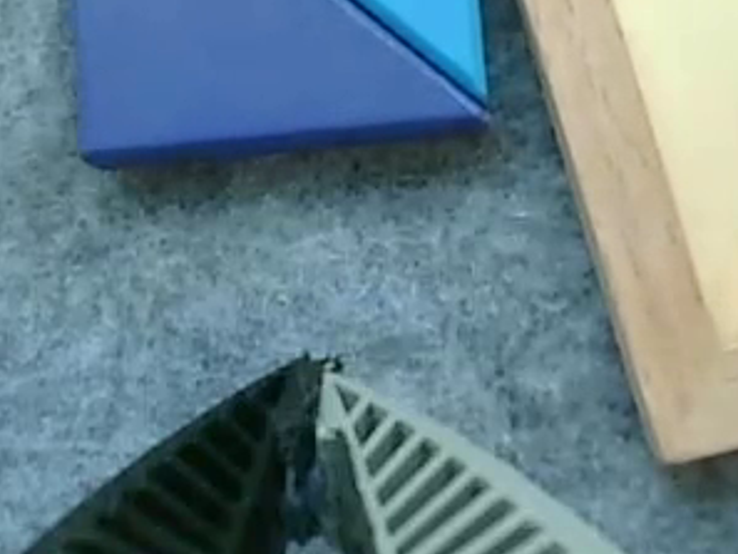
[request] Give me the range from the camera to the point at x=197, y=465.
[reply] Approximately 11.0 centimeters.
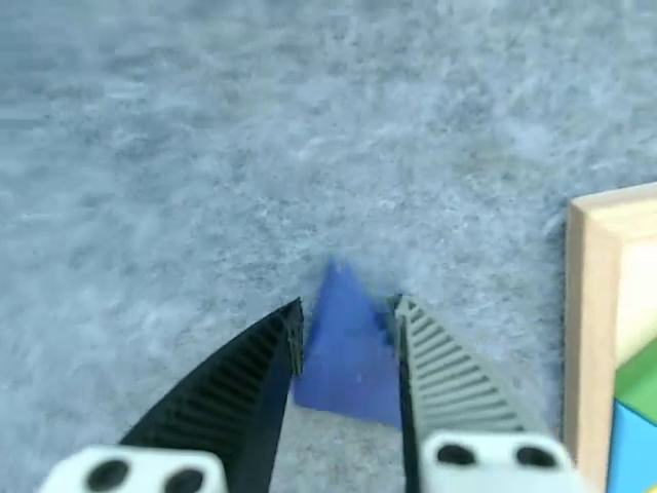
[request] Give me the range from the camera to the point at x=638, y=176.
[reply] Approximately 11.2 centimeters.
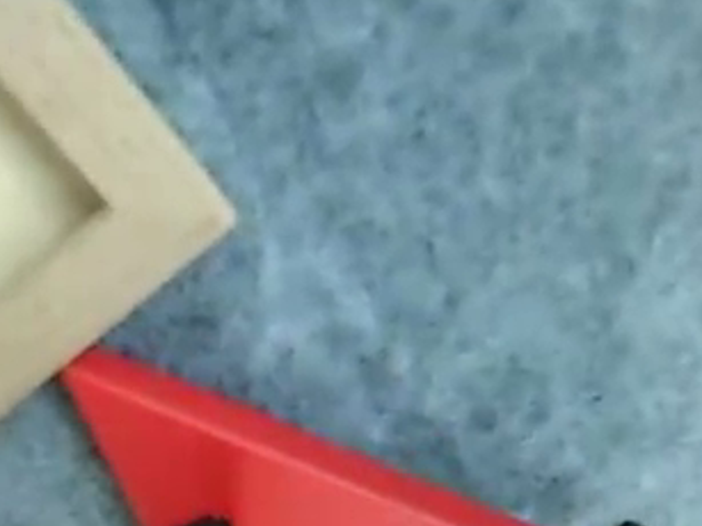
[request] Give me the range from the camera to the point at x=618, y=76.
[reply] Approximately 11.2 centimeters.
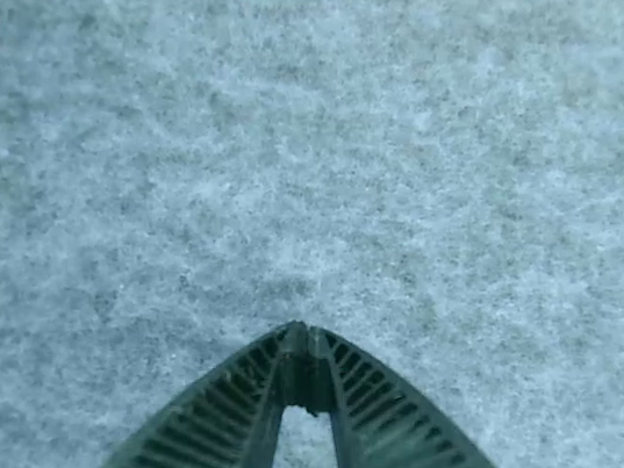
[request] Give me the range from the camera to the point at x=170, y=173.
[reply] Approximately 15.0 centimeters.
